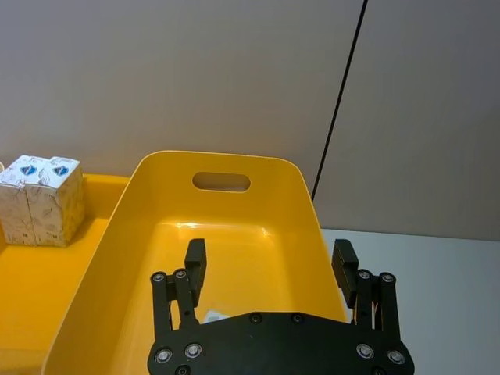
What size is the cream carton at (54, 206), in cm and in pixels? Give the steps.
Real span ≈ 11.2 cm
Edges: (52, 157), (57, 245)
Span in pixels = √((57 − 52)² + (245 − 157)²) = 88 px
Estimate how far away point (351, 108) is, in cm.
37.3
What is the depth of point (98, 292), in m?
0.257
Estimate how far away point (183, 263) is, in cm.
40.2
